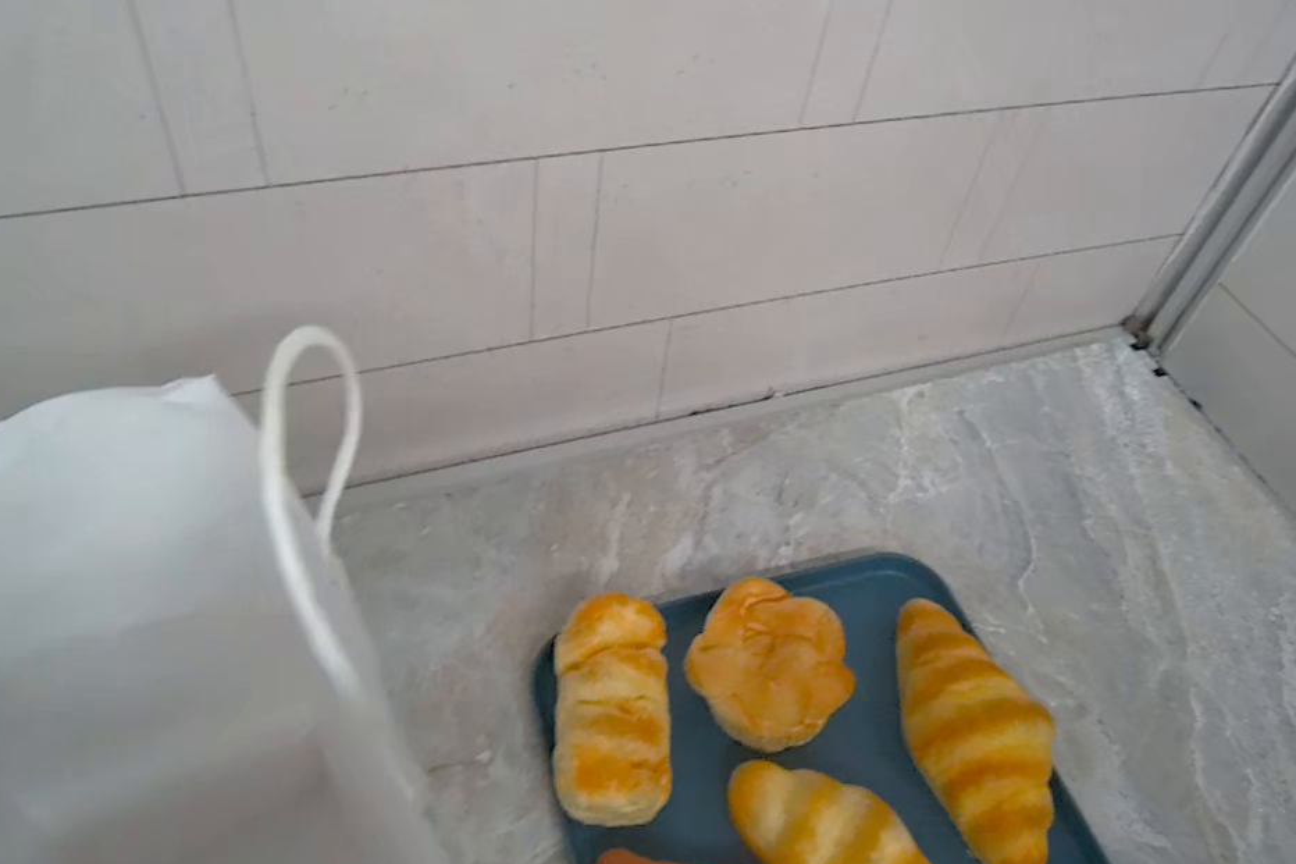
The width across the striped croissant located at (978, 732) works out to 6.9 cm.
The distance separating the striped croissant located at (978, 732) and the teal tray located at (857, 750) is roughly 6.8 cm.
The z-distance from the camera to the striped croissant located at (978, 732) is 48.7 cm.
